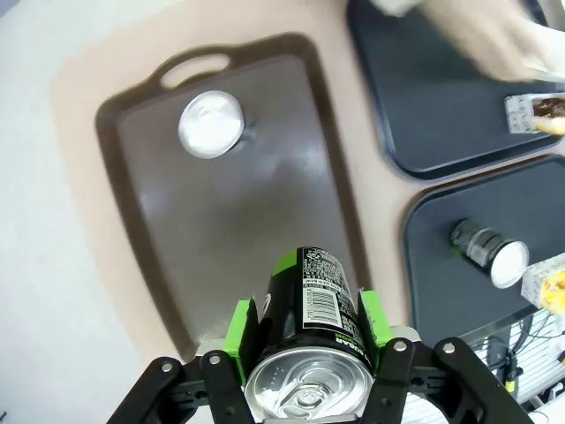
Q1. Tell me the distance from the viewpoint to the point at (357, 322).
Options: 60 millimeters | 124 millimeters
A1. 124 millimeters

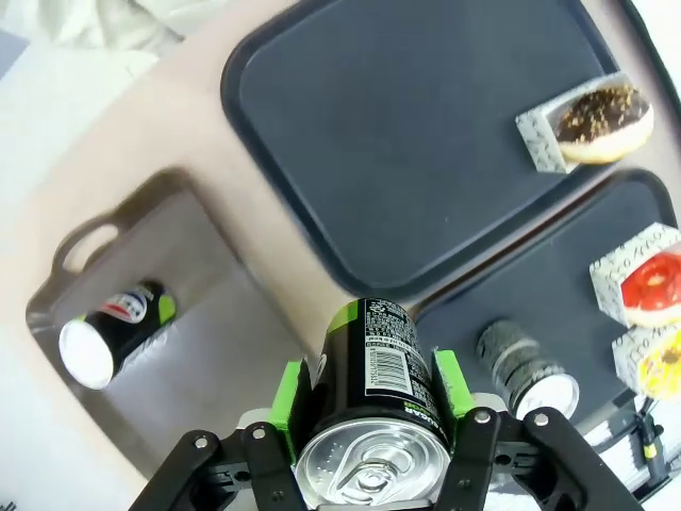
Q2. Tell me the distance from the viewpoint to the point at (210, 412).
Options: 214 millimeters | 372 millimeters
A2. 372 millimeters

